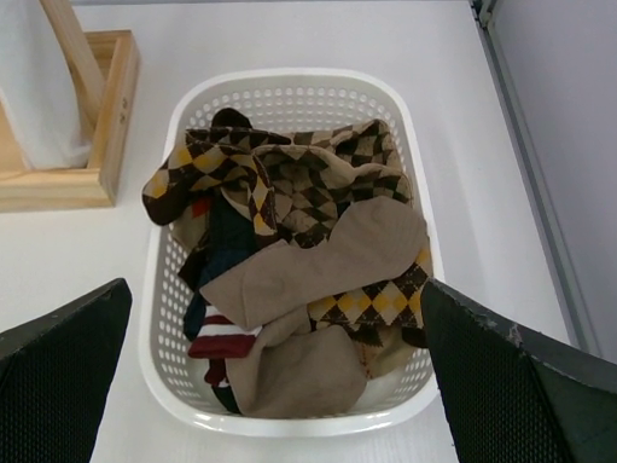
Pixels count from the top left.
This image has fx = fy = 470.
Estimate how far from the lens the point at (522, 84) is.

About 62.9 cm.

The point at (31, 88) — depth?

Depth: 36.1 cm.

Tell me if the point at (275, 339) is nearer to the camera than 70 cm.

yes

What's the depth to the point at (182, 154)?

Roughly 36.2 cm.

